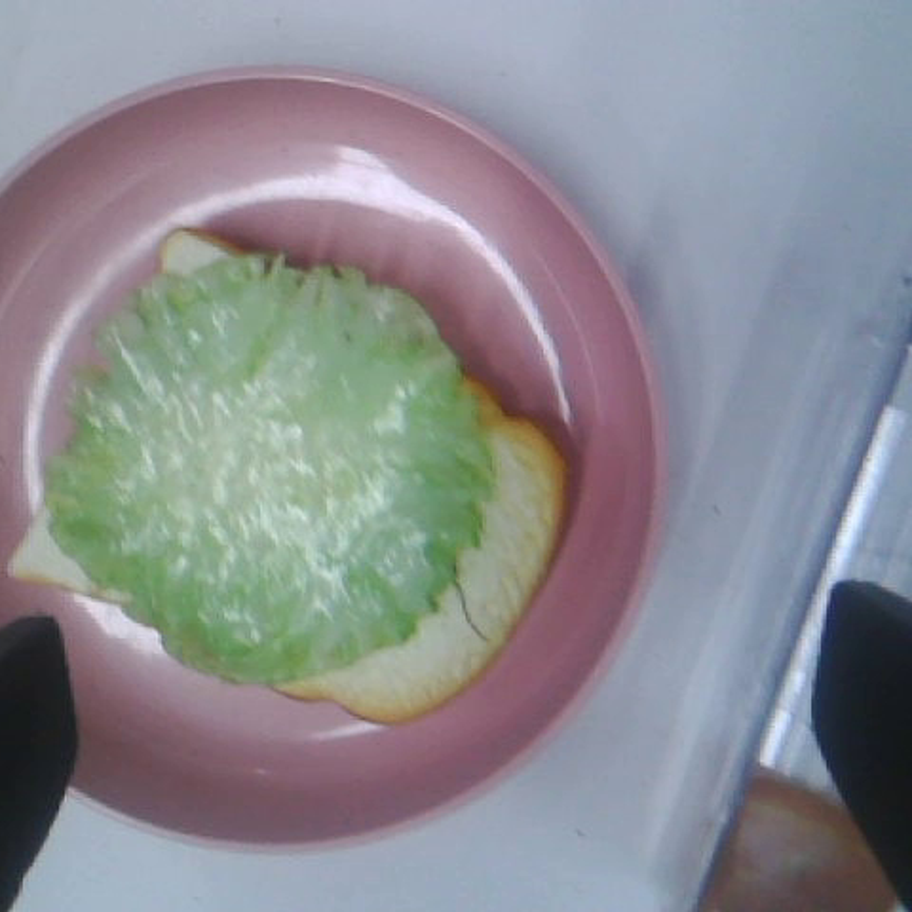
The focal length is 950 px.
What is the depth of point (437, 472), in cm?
24.9
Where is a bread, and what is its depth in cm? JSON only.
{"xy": [398, 683], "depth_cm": 25.7}
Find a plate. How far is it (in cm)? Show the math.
Position in the image: (314, 166)
Edge pixels: (8, 177), (551, 727)
Apparent size = √((551 − 8)² + (727 − 177)²) = 773 px
True size ≈ 20.3 cm
Distance = focal length × true size / apparent size = 950 × 20.3 / 773 = 24.9 cm
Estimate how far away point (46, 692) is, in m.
0.113
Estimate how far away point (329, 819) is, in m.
0.260
